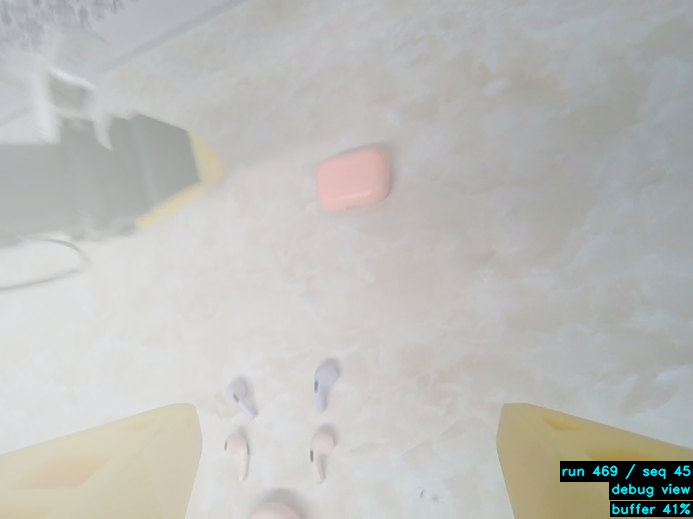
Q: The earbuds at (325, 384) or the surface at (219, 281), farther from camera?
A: surface at (219, 281)
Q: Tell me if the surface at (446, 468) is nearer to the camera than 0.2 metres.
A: no
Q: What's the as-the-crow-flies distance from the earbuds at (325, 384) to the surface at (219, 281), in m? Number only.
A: 0.143
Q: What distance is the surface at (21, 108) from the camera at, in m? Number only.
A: 0.665
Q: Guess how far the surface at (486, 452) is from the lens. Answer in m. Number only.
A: 0.250
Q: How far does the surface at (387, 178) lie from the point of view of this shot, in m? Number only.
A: 0.316
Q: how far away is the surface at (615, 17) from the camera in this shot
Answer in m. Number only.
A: 0.287
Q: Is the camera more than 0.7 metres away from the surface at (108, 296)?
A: no
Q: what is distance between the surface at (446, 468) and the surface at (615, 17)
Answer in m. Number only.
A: 0.318
